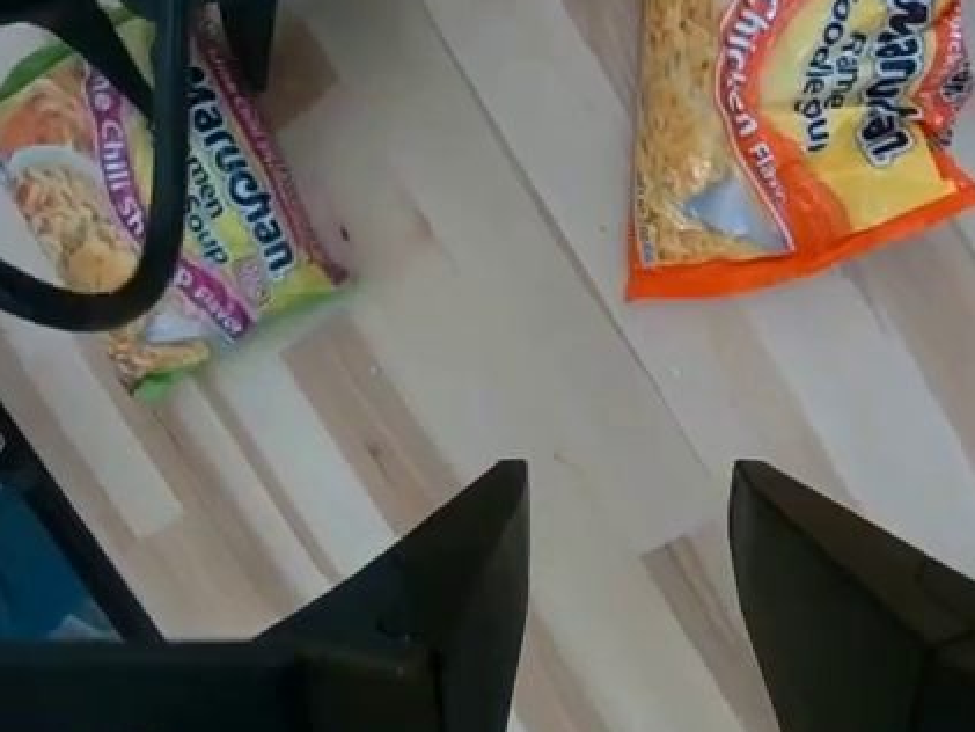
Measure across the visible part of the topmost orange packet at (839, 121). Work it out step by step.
Physical size ≈ 9.7 cm
Endpoints: (640, 121), (952, 121)
Apparent size = 952 − 640 = 312 px
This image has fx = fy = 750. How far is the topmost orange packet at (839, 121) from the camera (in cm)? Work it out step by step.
Distance from the camera = focal length × physical size / apparent size = 750 × 9.7 / 312 = 23.3 cm
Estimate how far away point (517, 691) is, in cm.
33.5
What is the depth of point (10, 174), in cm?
29.5
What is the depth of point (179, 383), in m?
0.335
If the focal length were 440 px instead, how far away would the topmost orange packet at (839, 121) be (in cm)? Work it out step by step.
Distance from the camera = focal length × physical size / apparent size = 440 × 9.7 / 312 = 13.7 cm
